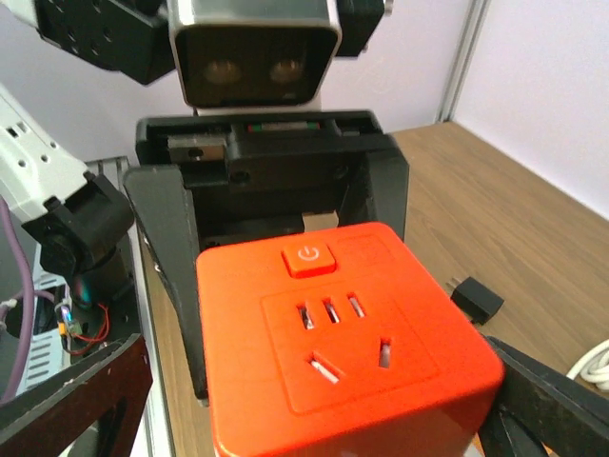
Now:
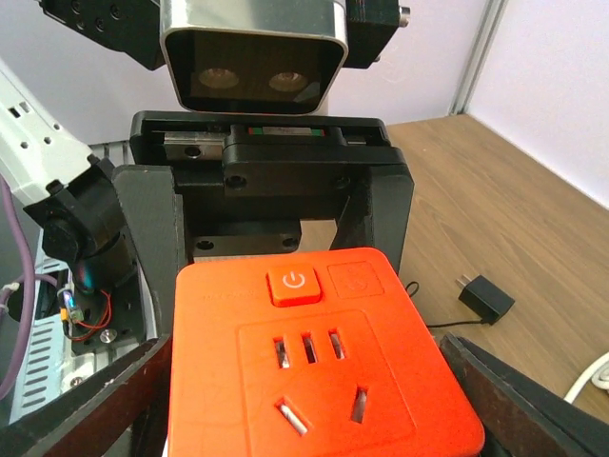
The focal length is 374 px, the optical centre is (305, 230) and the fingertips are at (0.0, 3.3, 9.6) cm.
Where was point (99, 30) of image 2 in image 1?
[94, 53]
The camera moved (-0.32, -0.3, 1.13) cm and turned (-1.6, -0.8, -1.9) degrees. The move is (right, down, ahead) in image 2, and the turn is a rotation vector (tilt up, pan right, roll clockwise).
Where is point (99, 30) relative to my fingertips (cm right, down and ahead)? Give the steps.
Same point in image 1: (94, 53)
Lens distortion: small
With the camera's turn undone = (94, 53) rotated by (1.6, 0.8, 1.9) degrees = (104, 35)
Disparity in x = 104 - 99 = 5 px, too small to triangulate
Depth ~ 18.7 cm
Right of the camera ~ -10.5 cm
Down from the camera ~ -10.1 cm
Offset = (right, down, depth) - fingertips = (-10.5, -10.1, 18.7) - (0.0, 3.3, 9.6) = (-10.5, -13.4, 9.1) cm
Between the fingers? no
